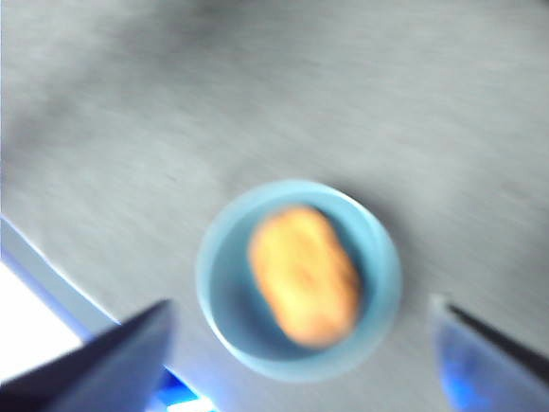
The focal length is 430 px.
Q1. What's the image-vertical offset of the blue bowl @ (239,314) from the gripper's line in the wrist camera?
A1. down by 0.085m

Q2. Would moving the gripper 0.05m in its pointing direction leave it still before the orange-brown potato?
A2. yes

Q3. If the hand keeps moving straight where it points, how far until the fingertips are level with the blue bowl?
A3. roughly 0.128m

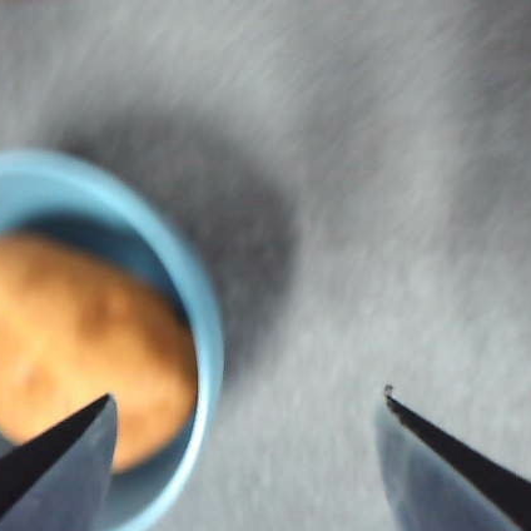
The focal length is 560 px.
Q4. What's the image-vertical offset of the blue bowl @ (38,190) from the gripper's line in the wrist camera?
A4. up by 0.039m

Q5. Would moving the gripper 0.05m in its pointing direction leave it still before the blue bowl?
A5. yes

Q6. If the hand keeps moving straight where it points, how far until the fingertips are level with the potato?
A6. roughly 0.042m

